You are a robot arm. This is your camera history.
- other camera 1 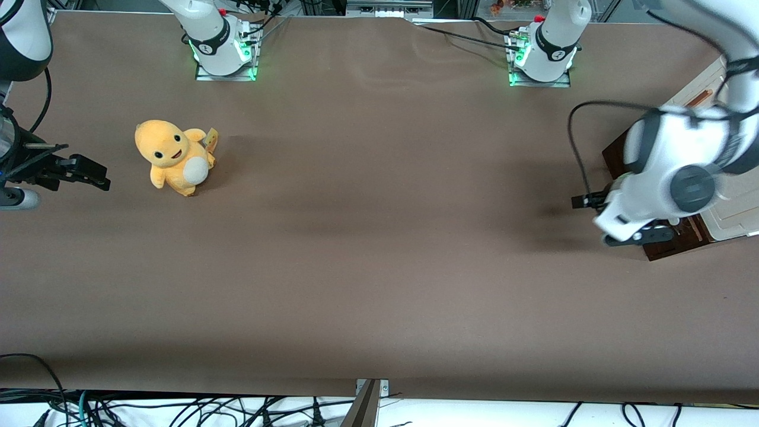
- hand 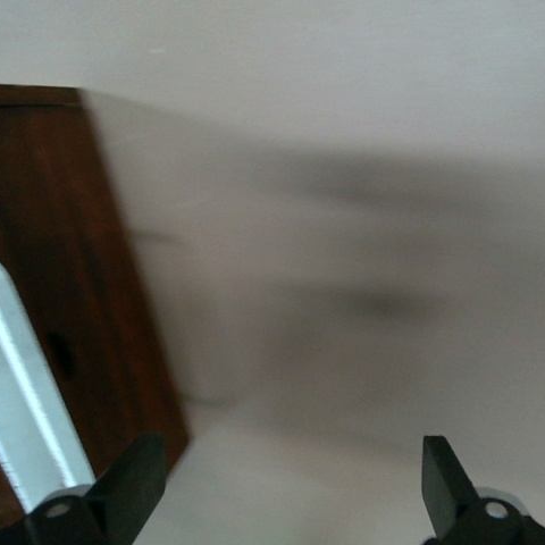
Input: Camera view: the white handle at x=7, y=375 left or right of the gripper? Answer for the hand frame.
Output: Going by the photo, left.
